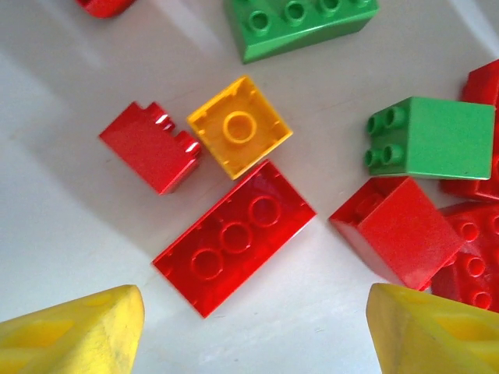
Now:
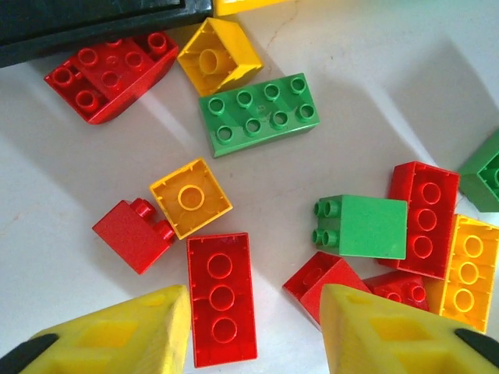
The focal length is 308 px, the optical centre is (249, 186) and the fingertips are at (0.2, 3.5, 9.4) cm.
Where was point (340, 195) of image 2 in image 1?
[408, 99]
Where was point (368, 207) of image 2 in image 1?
[444, 113]
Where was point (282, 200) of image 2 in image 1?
[327, 116]
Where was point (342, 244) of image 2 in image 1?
[410, 159]
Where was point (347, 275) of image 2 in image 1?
[416, 199]
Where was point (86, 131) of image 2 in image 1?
[86, 29]
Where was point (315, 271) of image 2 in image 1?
[371, 198]
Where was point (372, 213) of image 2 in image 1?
[449, 121]
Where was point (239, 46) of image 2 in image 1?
out of view
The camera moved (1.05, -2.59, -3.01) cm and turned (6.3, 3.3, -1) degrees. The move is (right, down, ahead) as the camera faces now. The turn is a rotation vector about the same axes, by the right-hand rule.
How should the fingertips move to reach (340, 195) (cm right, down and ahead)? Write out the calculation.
Same point in image 1: (408, 99)
Lens distortion: small
Without the rotation = (408, 99) rotated by (-6.3, -3.3, 1) degrees = (384, 139)
Shift in y = 139 − 195 = -56 px
Pixels from centre = 139 − 186 = -47 px
Depth = (focal length × move down − pixels from centre × move ahead) ÷ shift = (308 × (-2.59) − (-47) × (-3.01)) ÷ (-56) = (-797.72 − 141.47) ÷ (-56) = -939.19 ÷ (-56) = 16.8 cm
Right of the camera = (x − centre x) × depth ÷ focal length = (340 − 249) × 16.8 ÷ 308 = 5.0 cm
Down from the camera = (y − centre y) × depth ÷ focal length = (195 − 186) × 16.8 ÷ 308 = 0.5 cm
From the fingertips = (right, down, depth) − fingertips = (5.0, 0.5, 16.8) − (0.2, 3.5, 9.4) = (4.8, -3.0, 7.4) cm
Would closing now pinch that exact spot? no
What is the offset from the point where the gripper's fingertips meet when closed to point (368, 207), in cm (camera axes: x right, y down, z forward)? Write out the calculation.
Same point in image 1: (444, 113)
Lens distortion: small
Without the rotation = (444, 113) rotated by (-6.3, -3.3, 1) degrees = (418, 153)
Shift in y = 153 − 207 = -54 px
Pixels from centre = 153 − 186 = -33 px
Depth = (focal length × move down − pixels from centre × move ahead) ÷ shift = (308 × (-2.59) − (-33) × (-3.01)) ÷ (-54) = (-797.72 − 99.33) ÷ (-54) = -897.05 ÷ (-54) = 16.6 cm
Right of the camera = (x − centre x) × depth ÷ focal length = (368 − 249) × 16.6 ÷ 308 = 6.4 cm
Down from the camera = (y − centre y) × depth ÷ focal length = (207 − 186) × 16.6 ÷ 308 = 1.1 cm
From the fingertips = (right, down, depth) − fingertips = (6.4, 1.1, 16.6) − (0.2, 3.5, 9.4) = (6.2, -2.4, 7.2) cm
Would closing now pinch that exact spot? no
